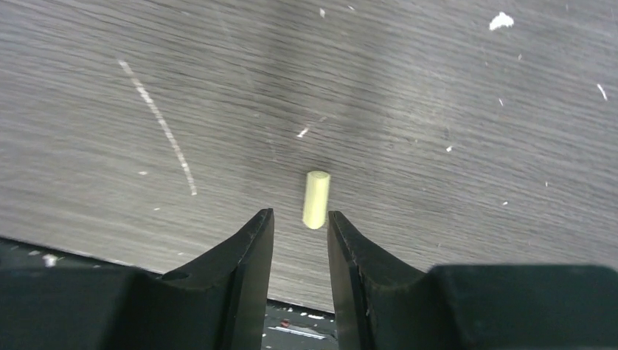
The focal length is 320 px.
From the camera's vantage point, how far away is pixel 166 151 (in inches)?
6.83

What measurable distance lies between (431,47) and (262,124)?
0.299 feet

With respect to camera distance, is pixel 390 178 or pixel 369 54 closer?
pixel 369 54

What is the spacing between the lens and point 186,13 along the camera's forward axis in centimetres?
14.8

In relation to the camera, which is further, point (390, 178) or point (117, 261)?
point (117, 261)

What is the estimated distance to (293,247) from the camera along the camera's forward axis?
0.641 ft

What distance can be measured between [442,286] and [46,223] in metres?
0.237

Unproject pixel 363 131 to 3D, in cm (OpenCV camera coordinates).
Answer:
(2.8, -2.3, 16.8)

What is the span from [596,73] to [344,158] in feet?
0.420

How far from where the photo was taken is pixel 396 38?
5.96 inches

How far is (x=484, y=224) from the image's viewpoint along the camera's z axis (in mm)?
188

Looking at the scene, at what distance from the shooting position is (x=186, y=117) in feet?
0.545

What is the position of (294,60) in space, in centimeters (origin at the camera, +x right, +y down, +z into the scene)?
(-0.7, -5.6, 15.6)

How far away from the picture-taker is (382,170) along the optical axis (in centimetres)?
17.6

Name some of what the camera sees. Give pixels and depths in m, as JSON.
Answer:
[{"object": "pale yellow cap", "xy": [316, 199], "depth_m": 0.176}]

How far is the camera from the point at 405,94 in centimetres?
16.1

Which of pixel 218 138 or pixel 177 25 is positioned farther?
pixel 218 138

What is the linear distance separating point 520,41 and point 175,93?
0.556 feet
